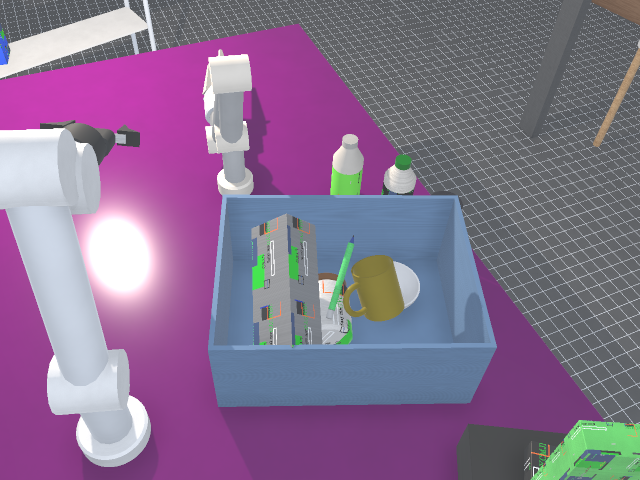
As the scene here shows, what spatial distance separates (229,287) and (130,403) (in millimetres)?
256

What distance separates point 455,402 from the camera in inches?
38.72

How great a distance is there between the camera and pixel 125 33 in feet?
7.50

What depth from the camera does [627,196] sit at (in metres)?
2.28

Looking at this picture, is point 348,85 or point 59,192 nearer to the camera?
point 59,192

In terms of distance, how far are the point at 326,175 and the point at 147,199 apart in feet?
1.23

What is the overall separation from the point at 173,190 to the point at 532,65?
2.14 metres

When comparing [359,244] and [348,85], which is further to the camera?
[348,85]

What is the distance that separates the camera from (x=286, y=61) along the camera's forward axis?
63.18 inches

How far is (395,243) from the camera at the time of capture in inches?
44.69

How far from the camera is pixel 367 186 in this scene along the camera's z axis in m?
1.31

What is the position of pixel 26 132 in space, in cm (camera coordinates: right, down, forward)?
(-28.7, -10.5, 60.3)

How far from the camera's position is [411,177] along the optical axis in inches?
45.91

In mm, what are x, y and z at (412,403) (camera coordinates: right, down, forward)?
(147, 260, 981)

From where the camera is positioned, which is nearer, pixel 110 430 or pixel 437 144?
pixel 110 430

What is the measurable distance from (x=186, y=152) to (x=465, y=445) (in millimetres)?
845

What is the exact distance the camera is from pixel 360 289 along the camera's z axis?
99.0 centimetres
